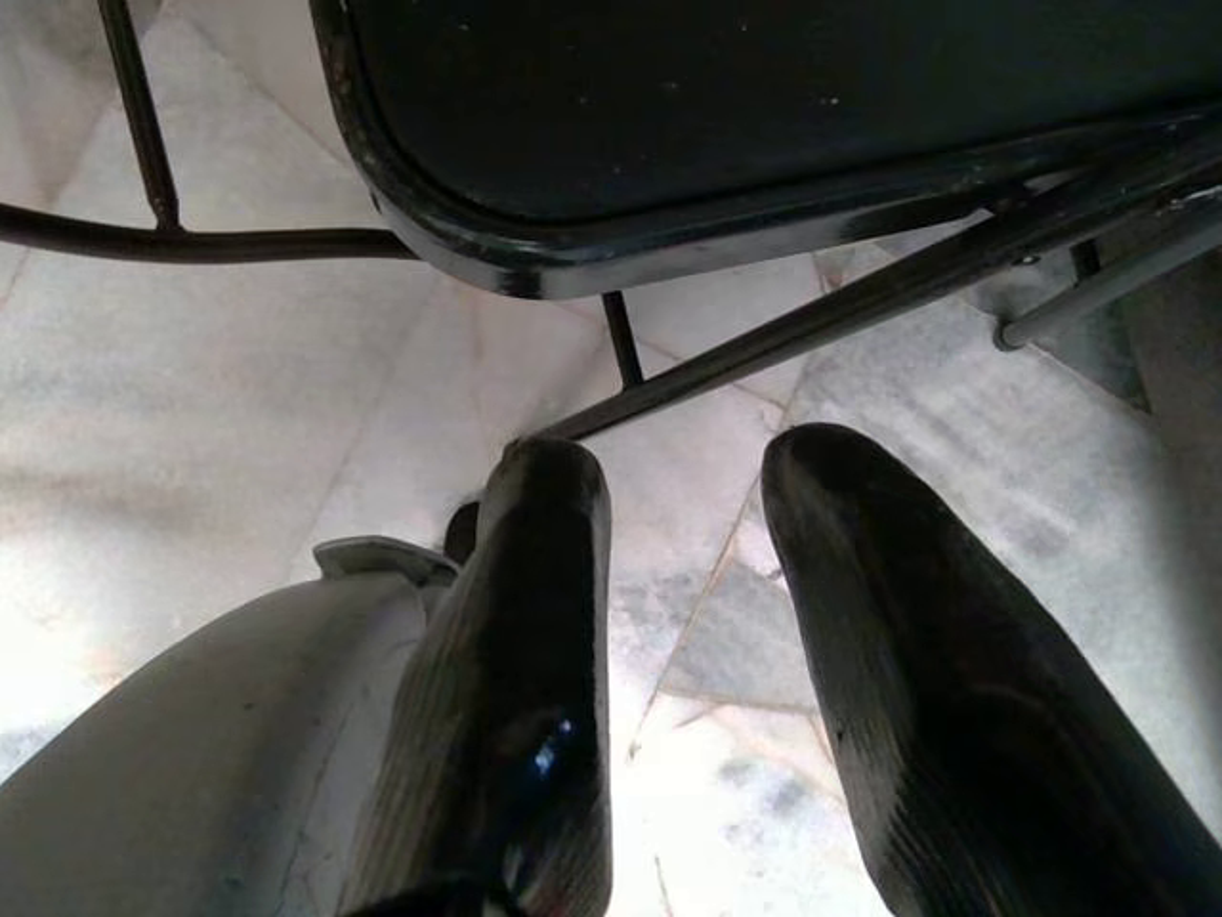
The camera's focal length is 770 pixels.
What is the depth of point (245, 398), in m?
0.64
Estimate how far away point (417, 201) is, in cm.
21.4
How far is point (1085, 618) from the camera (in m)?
0.65
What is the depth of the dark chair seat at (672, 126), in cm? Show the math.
Physical size ≈ 21.8 cm
Endpoints: (342, 126), (1096, 126)
Size in pixels = 1096 − 342 = 754 px
Distance = focal length × physical size ÷ size in pixels = 770 × 21.8 ÷ 754 = 22.3 cm
